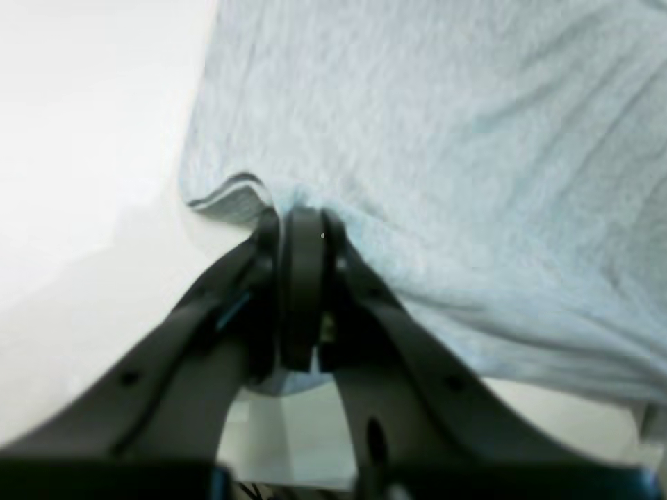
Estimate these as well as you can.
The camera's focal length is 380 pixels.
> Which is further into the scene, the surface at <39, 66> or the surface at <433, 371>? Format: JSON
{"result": "surface at <39, 66>"}
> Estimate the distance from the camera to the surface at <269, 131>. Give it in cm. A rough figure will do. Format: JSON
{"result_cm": 18}
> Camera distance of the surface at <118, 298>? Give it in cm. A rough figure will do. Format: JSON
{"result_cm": 16}
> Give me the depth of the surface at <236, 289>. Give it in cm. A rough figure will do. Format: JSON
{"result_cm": 9}
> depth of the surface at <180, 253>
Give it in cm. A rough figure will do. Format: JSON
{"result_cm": 18}
